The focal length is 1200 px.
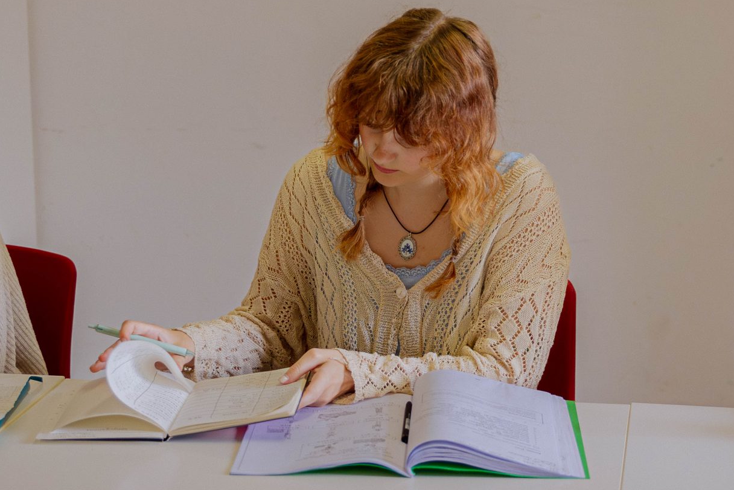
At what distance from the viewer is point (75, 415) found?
5.72ft

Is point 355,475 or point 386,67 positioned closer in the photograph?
point 355,475

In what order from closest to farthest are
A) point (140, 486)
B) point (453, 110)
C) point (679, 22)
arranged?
point (140, 486)
point (453, 110)
point (679, 22)

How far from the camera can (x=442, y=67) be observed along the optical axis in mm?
1948

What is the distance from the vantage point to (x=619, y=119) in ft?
9.55

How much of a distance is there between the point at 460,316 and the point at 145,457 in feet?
2.04

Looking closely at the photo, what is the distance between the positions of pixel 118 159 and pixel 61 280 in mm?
871

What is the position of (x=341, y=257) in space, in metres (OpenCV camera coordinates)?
(-0.04, 0.02, 2.11)

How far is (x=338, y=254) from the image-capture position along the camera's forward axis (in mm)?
2112

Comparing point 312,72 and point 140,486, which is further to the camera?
point 312,72

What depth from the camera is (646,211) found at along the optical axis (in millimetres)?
2952

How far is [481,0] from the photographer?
115 inches

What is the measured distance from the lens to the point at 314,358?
180 centimetres

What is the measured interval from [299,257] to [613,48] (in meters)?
1.11

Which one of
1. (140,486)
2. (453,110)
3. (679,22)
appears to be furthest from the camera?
(679,22)

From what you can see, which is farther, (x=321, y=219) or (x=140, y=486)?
(x=321, y=219)

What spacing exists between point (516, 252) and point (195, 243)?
1.40 m

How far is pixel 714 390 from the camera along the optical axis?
304cm

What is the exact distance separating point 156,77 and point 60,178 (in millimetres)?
390

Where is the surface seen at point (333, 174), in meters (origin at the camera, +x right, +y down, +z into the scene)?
(-0.06, -0.13, 2.15)

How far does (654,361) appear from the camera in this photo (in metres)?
3.05

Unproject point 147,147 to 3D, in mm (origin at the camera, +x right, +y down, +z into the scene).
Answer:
(-576, -256, 3170)

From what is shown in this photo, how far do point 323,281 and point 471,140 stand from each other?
38 cm
